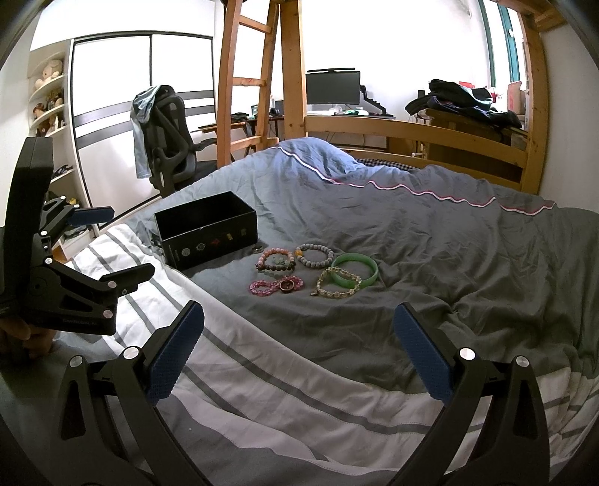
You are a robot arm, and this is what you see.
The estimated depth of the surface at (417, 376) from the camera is 0.191 meters.
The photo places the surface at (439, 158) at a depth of 0.816 meters.
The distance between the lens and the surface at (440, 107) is 0.697 meters.
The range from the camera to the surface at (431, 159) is 0.842 meters.
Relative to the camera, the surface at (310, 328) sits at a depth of 0.252 meters.
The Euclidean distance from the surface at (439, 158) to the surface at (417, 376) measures 0.931 meters.
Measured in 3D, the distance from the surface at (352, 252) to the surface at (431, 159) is 0.776 meters.
